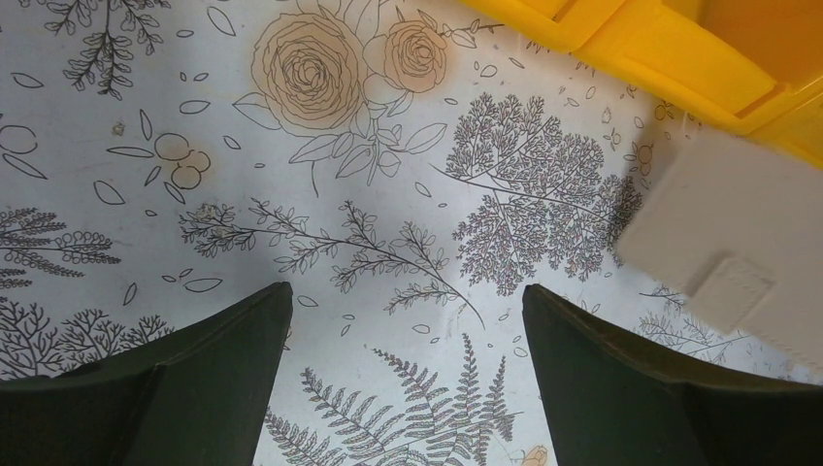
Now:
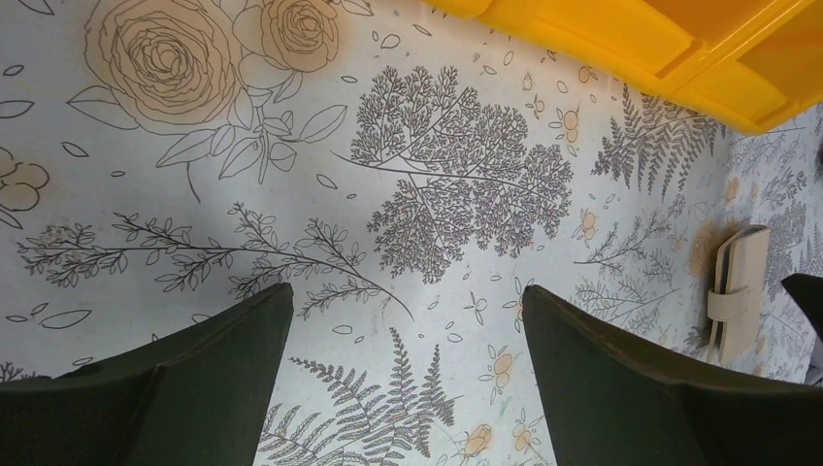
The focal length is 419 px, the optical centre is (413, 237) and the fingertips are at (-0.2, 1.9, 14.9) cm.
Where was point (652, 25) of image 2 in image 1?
[735, 67]
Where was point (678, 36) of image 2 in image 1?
[761, 79]
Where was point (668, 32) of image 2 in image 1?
[750, 74]
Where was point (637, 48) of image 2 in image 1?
[718, 88]
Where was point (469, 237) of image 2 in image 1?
[542, 256]
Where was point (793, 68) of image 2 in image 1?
out of view
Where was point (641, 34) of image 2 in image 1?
[724, 75]
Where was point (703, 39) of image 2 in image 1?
[786, 83]
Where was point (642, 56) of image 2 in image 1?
[723, 96]
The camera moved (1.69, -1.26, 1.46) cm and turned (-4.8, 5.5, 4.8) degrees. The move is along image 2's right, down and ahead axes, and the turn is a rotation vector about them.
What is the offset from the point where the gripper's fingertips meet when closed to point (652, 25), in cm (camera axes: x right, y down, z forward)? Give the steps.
Same point in image 1: (735, 67)
Lens distortion: small, but the point shifts too little to triangulate reliably
Depth ≈ 16.4 cm
Right of the camera ≈ 9.5 cm
Down from the camera ≈ -8.4 cm
From the fingertips = (right, down, depth) − fingertips = (9.5, -8.4, 16.4) − (-0.2, 1.9, 14.9) = (9.7, -10.3, 1.5) cm
Would closing now pinch that exact spot? no
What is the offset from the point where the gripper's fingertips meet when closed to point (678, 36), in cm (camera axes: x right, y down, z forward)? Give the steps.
Same point in image 1: (761, 79)
Lens distortion: small, but the point shifts too little to triangulate reliably
Depth ≈ 17.2 cm
Right of the camera ≈ 11.1 cm
Down from the camera ≈ -8.4 cm
From the fingertips = (right, down, depth) − fingertips = (11.1, -8.4, 17.2) − (-0.2, 1.9, 14.9) = (11.3, -10.3, 2.3) cm
Would closing now pinch that exact spot? no
